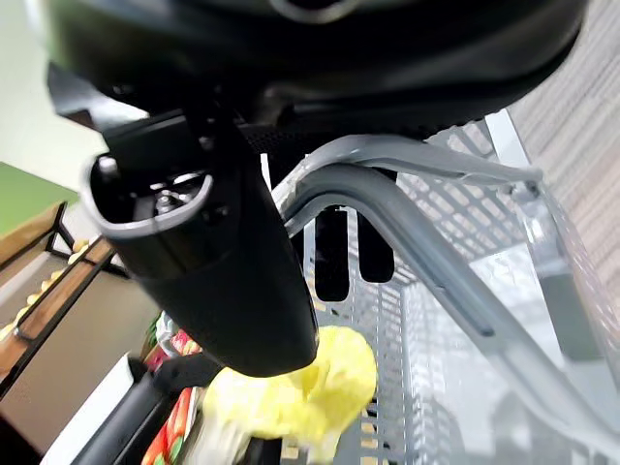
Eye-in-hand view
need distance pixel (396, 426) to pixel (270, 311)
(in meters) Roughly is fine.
Around 0.38 m.
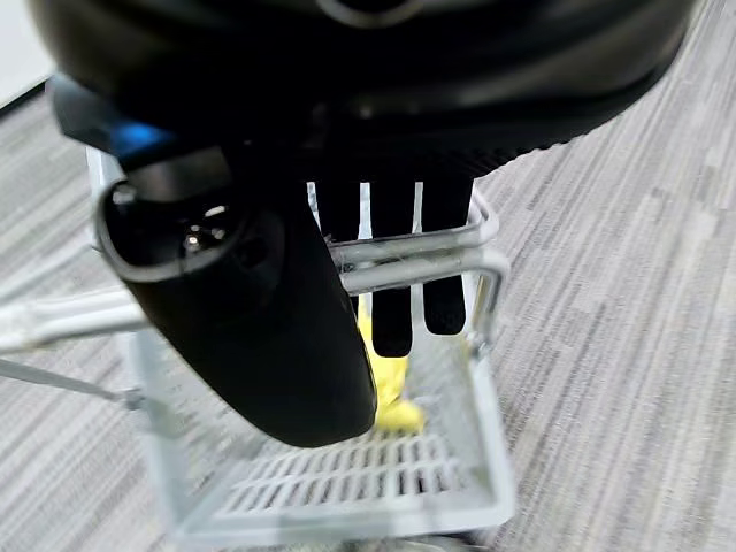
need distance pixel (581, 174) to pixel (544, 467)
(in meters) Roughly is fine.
Around 0.71 m.
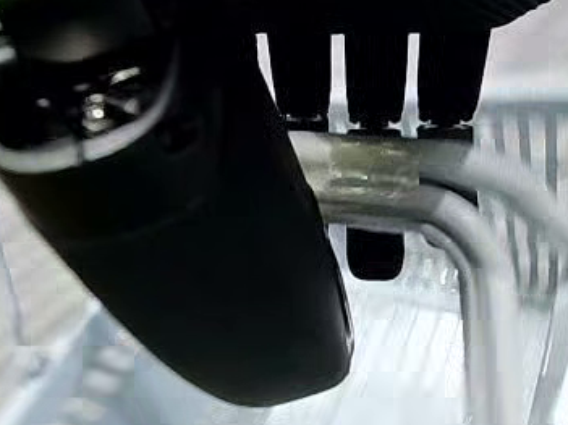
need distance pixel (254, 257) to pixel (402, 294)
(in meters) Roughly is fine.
Around 0.39 m.
